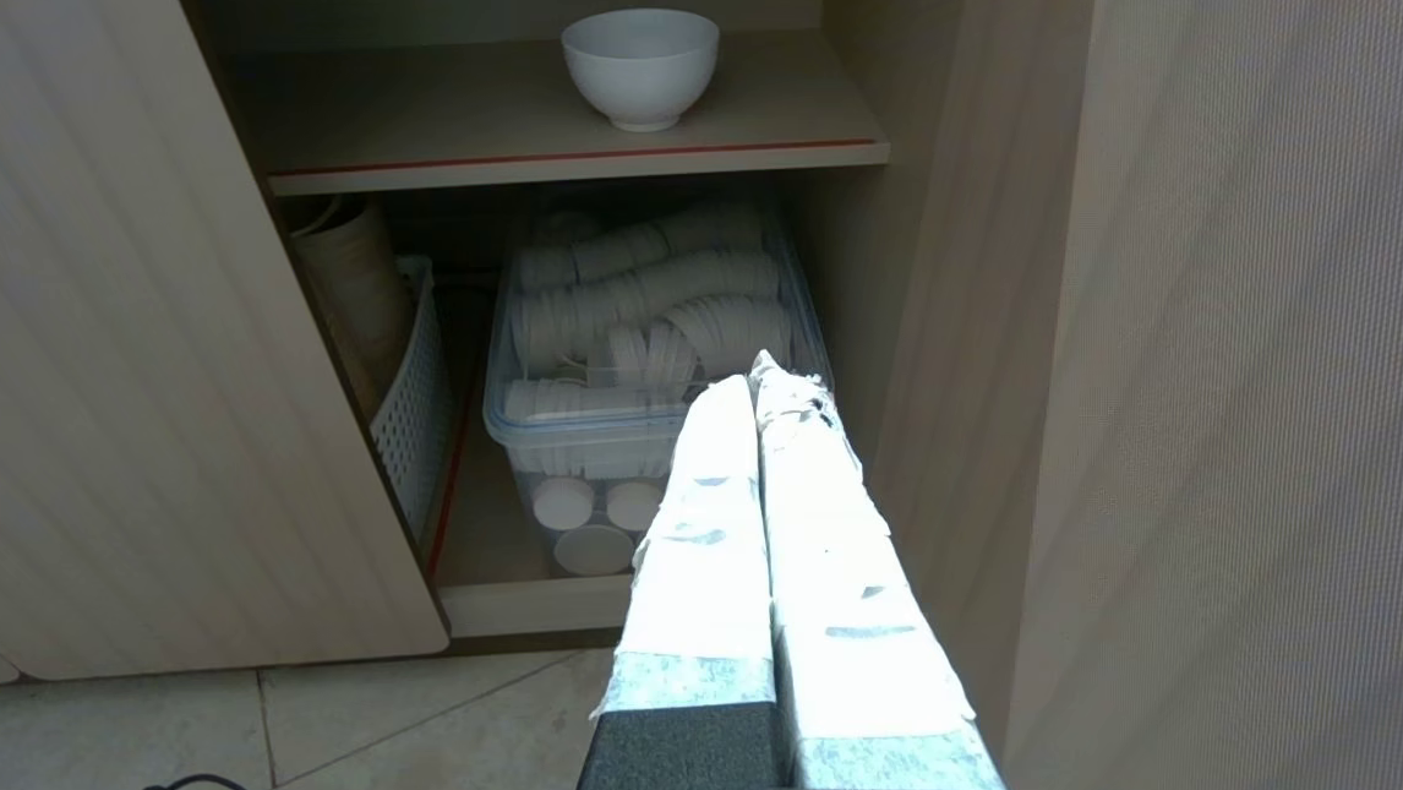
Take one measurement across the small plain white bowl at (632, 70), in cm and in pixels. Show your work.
Physical span ≈ 10.2 cm
Endpoints: (569, 70), (713, 70)
Span in the image = 713 − 569 = 144 px
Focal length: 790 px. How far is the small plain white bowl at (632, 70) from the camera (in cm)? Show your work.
Distance = focal length × physical span ÷ span in the image = 790 × 10.2 ÷ 144 = 56.0 cm
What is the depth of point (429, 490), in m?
0.859
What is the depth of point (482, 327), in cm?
105.1
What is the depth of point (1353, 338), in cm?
22.8
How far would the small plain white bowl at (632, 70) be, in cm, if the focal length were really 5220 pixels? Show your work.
Distance = focal length × physical span ÷ span in the image = 5220 × 10.2 ÷ 144 = 369.7 cm
